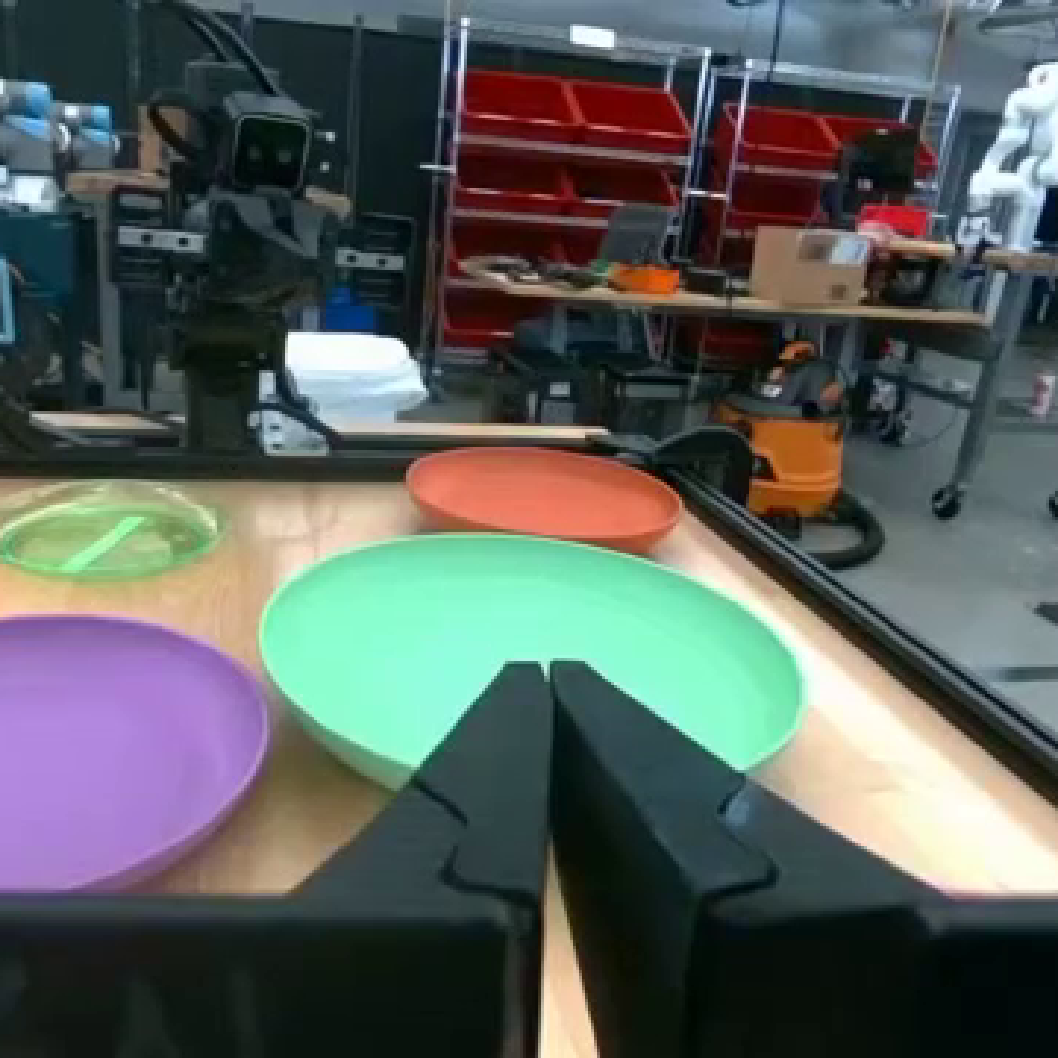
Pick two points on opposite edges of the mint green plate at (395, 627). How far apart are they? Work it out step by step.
Actual span ≈ 24.3 cm
Opposite edges: (270, 668), (780, 642)
Span in the image = √((780 − 270)² + (668 − 642)²) = 511 px
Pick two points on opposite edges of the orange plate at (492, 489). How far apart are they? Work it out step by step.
Actual span ≈ 19.9 cm
Opposite edges: (406, 478), (680, 511)
Span in the image = √((680 − 406)² + (511 − 478)²) = 276 px
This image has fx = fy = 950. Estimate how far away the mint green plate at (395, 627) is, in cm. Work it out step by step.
Distance = focal length × actual span ÷ span in the image = 950 × 24.3 ÷ 511 = 45.2 cm
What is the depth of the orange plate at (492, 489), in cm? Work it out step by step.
Distance = focal length × actual span ÷ span in the image = 950 × 19.9 ÷ 276 = 68.5 cm
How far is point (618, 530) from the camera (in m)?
0.662
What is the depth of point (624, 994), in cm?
7.5
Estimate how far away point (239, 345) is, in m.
0.703
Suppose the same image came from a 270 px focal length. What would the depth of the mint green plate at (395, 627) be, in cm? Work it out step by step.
Distance = focal length × actual span ÷ span in the image = 270 × 24.3 ÷ 511 = 12.8 cm
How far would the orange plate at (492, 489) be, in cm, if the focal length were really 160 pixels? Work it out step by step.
Distance = focal length × actual span ÷ span in the image = 160 × 19.9 ÷ 276 = 11.5 cm
